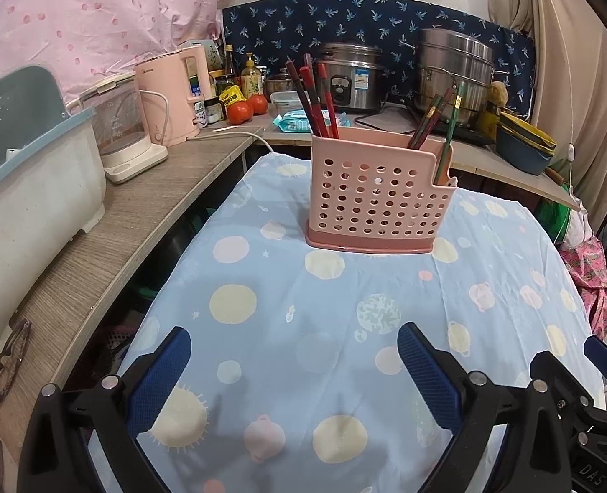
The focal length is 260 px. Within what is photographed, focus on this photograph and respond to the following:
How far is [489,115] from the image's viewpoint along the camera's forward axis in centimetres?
70.3

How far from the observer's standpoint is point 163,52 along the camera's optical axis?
592mm

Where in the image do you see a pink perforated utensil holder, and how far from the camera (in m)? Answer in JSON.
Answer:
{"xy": [377, 193], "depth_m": 0.281}

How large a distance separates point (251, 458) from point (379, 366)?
0.146m

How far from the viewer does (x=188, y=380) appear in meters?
0.203

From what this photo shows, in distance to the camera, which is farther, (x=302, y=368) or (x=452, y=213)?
(x=452, y=213)

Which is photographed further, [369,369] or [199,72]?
[199,72]

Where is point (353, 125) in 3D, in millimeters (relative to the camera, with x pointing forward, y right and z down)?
(689, 151, -355)

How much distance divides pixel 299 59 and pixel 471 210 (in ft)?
3.244

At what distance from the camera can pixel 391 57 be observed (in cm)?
83.8

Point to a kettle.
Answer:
(124,135)

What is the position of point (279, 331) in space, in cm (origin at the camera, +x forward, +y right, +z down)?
(24.8, -2.3, 8.5)

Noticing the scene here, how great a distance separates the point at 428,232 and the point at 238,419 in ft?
1.031

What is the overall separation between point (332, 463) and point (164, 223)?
13.47 inches

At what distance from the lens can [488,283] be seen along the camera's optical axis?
291 mm

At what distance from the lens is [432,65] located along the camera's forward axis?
22.54 inches

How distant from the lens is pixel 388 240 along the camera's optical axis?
32.4 centimetres

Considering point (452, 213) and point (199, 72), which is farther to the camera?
point (199, 72)

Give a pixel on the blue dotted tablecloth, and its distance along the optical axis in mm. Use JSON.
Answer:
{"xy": [333, 314], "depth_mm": 263}

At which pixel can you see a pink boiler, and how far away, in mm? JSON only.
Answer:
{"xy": [174, 97], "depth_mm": 480}

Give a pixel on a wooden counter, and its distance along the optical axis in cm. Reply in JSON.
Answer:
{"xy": [124, 239], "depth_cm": 28.6}

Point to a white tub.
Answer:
[11, 231]

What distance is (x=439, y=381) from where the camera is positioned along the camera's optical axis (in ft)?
0.224
